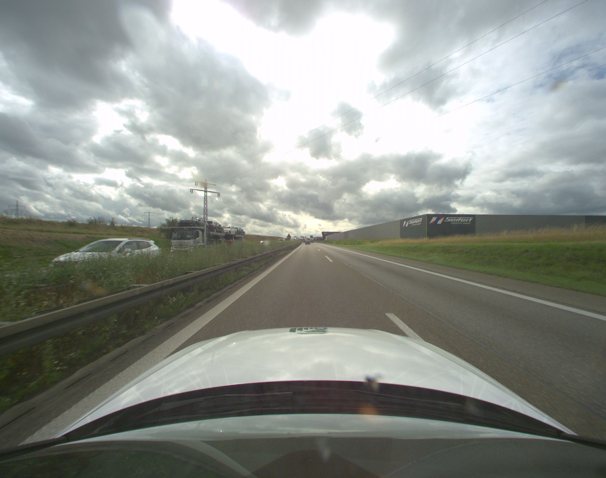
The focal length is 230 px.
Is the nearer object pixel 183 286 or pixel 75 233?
pixel 183 286

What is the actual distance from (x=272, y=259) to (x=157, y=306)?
12912mm

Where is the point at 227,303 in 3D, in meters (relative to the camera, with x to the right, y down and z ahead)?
(-1.87, 1.58, 5.79)

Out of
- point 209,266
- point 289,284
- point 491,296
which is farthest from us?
point 289,284

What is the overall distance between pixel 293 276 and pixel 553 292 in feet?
26.9

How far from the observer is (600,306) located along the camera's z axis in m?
5.04

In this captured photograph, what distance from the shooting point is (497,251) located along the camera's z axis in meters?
13.9

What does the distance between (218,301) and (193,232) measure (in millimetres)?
21565

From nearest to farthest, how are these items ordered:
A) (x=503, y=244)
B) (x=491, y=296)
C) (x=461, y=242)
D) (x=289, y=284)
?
(x=491, y=296) → (x=289, y=284) → (x=503, y=244) → (x=461, y=242)

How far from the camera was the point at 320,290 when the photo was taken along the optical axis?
7113 millimetres

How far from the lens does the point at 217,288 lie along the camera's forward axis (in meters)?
7.38

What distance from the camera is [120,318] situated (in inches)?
156

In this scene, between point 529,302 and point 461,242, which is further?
point 461,242

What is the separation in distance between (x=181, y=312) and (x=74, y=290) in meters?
1.81

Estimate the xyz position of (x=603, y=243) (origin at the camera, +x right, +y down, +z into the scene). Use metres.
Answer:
(12.42, 0.19, 9.51)

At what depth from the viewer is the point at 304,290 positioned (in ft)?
23.4

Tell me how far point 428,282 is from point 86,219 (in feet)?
132

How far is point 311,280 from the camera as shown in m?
8.90

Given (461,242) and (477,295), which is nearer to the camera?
(477,295)

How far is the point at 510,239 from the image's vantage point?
654 inches

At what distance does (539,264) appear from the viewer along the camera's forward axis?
1058 cm

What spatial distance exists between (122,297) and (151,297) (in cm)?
66

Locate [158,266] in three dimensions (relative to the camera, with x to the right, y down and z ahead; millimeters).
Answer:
(-4065, 766, 6609)
